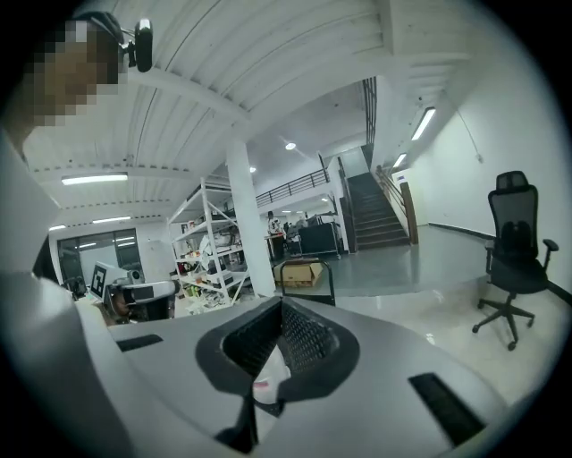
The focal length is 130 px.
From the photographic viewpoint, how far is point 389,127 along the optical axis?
78.25 inches

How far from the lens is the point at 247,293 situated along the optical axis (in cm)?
207.4

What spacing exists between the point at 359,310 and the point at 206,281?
2033 mm

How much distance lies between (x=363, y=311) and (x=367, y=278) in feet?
1.618

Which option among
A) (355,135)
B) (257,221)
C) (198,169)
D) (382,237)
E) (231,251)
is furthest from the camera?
(355,135)

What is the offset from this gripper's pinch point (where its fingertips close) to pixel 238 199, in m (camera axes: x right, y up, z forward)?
(-0.599, 0.514, 1.704)

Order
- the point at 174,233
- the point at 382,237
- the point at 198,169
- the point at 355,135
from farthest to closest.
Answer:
the point at 355,135
the point at 174,233
the point at 382,237
the point at 198,169

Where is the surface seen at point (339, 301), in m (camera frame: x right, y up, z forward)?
(0.654, -0.782, 1.361)

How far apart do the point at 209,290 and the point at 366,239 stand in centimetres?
384.4

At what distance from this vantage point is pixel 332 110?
428.4cm

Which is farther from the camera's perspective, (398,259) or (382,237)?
(382,237)

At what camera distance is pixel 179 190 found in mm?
3187

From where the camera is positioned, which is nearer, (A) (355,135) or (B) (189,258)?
(B) (189,258)

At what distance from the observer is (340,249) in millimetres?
3129

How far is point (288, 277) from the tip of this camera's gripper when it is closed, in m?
1.933

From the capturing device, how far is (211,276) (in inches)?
63.74

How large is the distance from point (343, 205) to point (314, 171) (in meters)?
5.457

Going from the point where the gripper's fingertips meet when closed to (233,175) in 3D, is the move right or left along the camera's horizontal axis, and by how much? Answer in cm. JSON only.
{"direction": "left", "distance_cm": 68.7}

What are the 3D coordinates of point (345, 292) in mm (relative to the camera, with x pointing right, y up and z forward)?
(748, -703, 1412)

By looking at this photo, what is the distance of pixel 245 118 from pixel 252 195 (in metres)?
1.097

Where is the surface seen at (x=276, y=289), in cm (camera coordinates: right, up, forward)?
(-7.3, -87.4, 195.5)

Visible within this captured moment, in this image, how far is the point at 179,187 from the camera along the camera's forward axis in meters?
3.081

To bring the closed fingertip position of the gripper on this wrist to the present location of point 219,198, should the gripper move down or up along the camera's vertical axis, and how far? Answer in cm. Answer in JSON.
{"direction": "up", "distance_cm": 58.5}

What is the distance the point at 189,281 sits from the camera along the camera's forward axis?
7.155ft

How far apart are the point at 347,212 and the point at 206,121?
10.394 feet

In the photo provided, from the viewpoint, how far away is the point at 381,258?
6.669 ft

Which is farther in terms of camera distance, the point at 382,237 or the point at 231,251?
the point at 382,237
